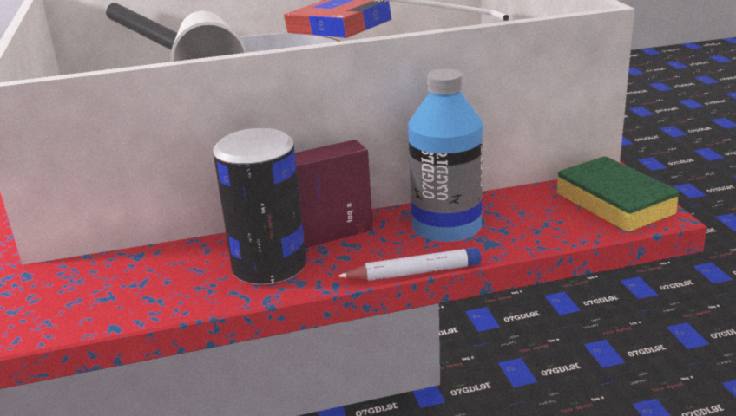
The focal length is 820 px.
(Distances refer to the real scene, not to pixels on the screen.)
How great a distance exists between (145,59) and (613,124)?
609mm

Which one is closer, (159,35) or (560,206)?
(560,206)

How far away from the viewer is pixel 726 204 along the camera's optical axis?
2527mm

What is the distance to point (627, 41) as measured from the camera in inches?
31.25

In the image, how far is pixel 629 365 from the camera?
1.884m

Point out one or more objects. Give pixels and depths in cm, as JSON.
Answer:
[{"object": "box", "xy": [334, 191], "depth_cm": 73.9}, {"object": "sponge", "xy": [617, 193], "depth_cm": 75.7}]

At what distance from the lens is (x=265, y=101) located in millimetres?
737

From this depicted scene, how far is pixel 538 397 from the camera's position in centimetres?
180.5

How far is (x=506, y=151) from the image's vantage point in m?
0.818

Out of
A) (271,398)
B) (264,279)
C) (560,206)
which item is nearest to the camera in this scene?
(264,279)

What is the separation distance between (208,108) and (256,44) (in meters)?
0.261

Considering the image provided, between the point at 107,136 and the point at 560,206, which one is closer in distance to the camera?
the point at 107,136

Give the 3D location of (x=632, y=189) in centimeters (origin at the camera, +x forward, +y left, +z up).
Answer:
(76.3, -24.7, 1.7)

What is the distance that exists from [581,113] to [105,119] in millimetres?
455

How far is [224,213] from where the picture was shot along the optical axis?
68.1cm

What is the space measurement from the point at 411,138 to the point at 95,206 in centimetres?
29.5

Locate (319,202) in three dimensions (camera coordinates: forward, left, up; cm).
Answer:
(73.7, 4.3, 0.5)

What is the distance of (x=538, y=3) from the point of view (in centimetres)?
96.6
